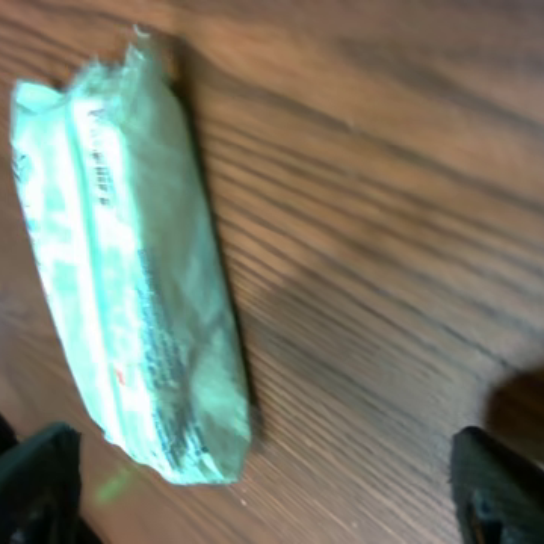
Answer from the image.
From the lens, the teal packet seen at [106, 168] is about 11 centimeters away.
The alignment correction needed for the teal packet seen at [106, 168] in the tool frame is 4 centimeters left and 5 centimeters up.
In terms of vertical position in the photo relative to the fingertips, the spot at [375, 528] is further down.
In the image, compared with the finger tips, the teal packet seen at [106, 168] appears higher.
